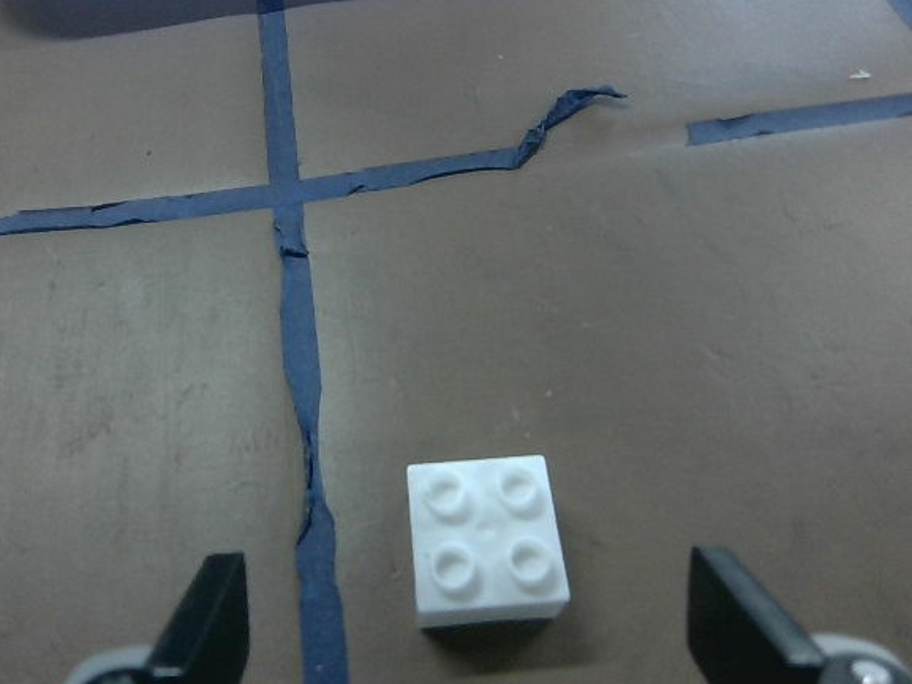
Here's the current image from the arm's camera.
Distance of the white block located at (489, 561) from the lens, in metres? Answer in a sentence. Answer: Relative to the camera, the white block located at (489, 561) sits at a depth of 0.153 m.
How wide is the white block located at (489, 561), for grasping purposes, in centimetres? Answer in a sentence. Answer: The white block located at (489, 561) is roughly 3.1 cm across.
